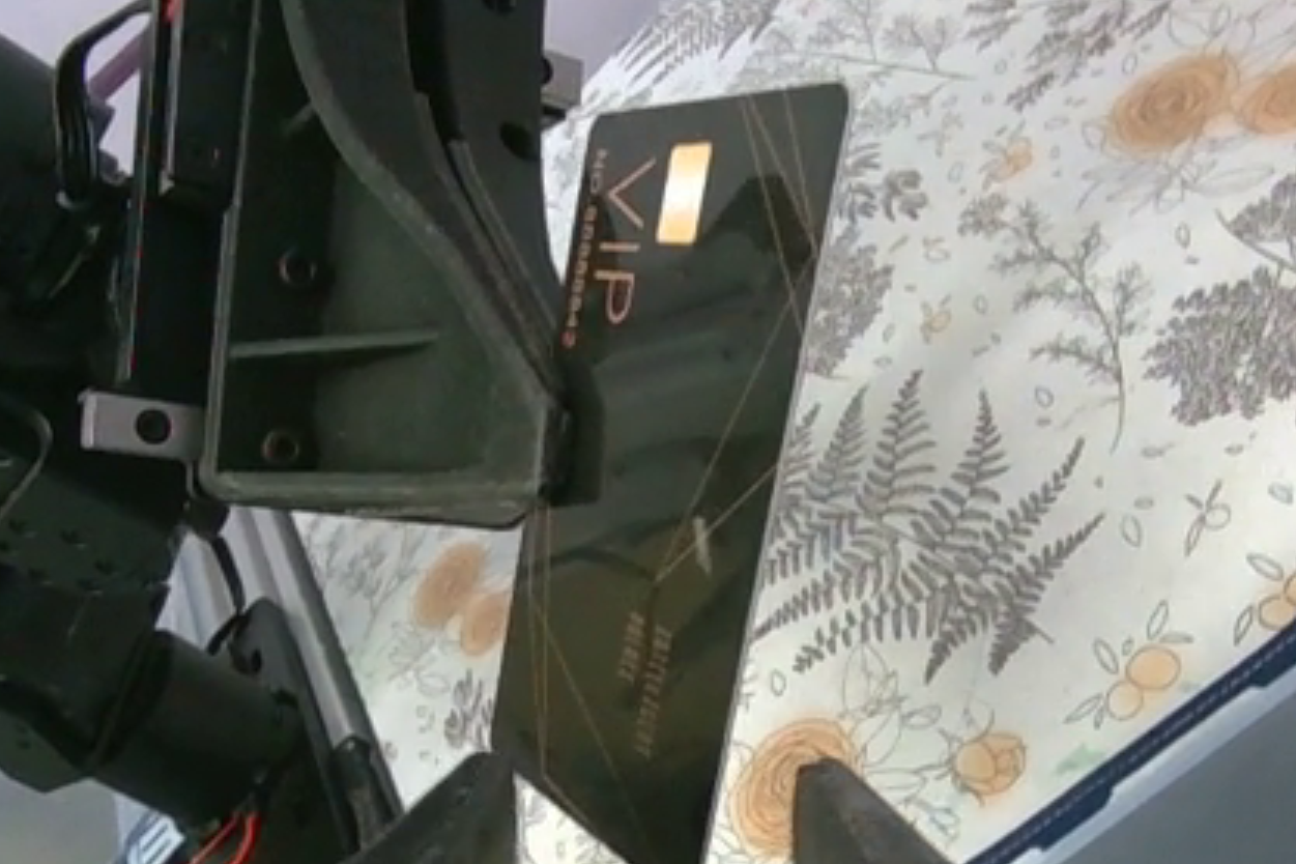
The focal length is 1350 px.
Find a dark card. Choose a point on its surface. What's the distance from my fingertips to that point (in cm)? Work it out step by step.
Where the fingertips would meet: at (652, 787), depth ≈ 14.9 cm
Dark card: at (707, 172), depth ≈ 15.2 cm
Ahead = object depth − fingertip depth = 15.2 − 14.9 = 0.3 cm
Right of the fingertips ≈ 0.6 cm
Down from the fingertips ≈ -6.9 cm
Total distance = √(ahead² + right² + down²) = √(0.3² + 0.6² + (-6.9)²) = 6.9 cm
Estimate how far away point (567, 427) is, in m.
0.170
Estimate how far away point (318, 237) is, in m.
0.224
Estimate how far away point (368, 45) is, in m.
0.215
